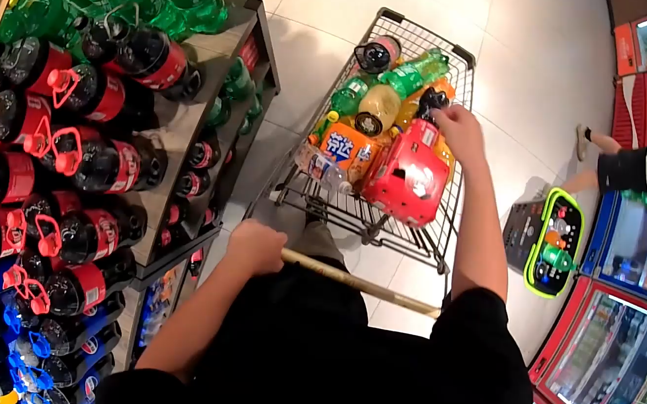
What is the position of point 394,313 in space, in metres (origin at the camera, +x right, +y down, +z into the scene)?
(0.150, 0.230, 0.592)

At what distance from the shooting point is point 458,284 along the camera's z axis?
0.461 m

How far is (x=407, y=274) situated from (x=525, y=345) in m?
1.198

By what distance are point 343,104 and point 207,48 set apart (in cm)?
41.1

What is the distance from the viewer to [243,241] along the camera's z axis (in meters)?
0.538

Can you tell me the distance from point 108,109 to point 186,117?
21.7 cm

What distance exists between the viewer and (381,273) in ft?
5.045

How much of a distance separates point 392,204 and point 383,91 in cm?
34.6

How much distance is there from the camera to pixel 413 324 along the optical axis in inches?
22.41

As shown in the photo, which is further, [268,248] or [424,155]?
[424,155]

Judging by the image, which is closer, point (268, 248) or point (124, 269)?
point (268, 248)

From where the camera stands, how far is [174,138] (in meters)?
0.654

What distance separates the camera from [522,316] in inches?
64.83

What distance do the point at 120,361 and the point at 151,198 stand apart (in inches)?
20.20

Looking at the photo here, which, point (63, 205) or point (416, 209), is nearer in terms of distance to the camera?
point (63, 205)

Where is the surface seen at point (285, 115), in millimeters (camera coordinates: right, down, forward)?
(-190, -444, 1511)

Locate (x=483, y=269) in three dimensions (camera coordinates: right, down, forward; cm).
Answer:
(26.2, 10.5, 43.7)

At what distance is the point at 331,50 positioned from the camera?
58.70 inches

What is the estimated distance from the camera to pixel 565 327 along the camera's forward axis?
147.3 cm

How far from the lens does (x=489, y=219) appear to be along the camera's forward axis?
0.453 metres

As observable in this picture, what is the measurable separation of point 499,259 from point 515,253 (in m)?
1.247
